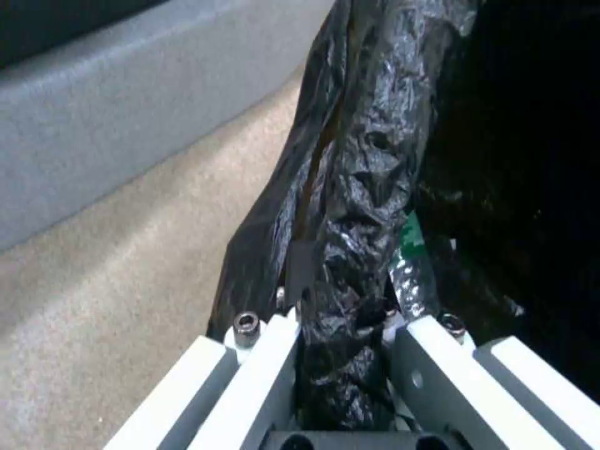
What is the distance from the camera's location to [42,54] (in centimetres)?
28.8

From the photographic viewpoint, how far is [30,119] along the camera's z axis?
11.87 inches

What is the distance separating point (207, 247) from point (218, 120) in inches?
6.91

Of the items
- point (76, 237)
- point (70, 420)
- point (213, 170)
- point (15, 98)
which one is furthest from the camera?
point (213, 170)

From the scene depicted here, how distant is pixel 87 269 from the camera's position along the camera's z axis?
0.400 m

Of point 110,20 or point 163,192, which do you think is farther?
point 163,192

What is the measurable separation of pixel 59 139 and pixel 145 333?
0.193 metres

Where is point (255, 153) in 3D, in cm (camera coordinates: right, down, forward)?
(-8.1, -9.8, 53.3)

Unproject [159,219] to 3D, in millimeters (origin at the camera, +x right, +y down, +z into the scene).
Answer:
(-209, -10, 448)

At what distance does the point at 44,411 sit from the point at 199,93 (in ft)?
1.136

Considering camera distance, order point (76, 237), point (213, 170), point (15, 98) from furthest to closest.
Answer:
point (213, 170) → point (76, 237) → point (15, 98)

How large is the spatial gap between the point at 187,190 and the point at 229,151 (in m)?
0.090

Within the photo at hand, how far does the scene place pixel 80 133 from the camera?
0.349m

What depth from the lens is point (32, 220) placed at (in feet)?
1.246

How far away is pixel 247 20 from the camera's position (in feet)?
1.448

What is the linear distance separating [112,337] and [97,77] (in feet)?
0.746

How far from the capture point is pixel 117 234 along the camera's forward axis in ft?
1.401

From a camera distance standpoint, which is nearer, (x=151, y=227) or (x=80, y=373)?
(x=80, y=373)

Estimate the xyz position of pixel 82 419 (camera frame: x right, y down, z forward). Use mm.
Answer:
(-241, 158, 333)

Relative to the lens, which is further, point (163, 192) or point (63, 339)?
point (163, 192)

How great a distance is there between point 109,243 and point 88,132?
120 mm

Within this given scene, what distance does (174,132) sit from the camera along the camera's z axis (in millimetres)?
459

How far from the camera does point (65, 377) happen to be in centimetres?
34.6
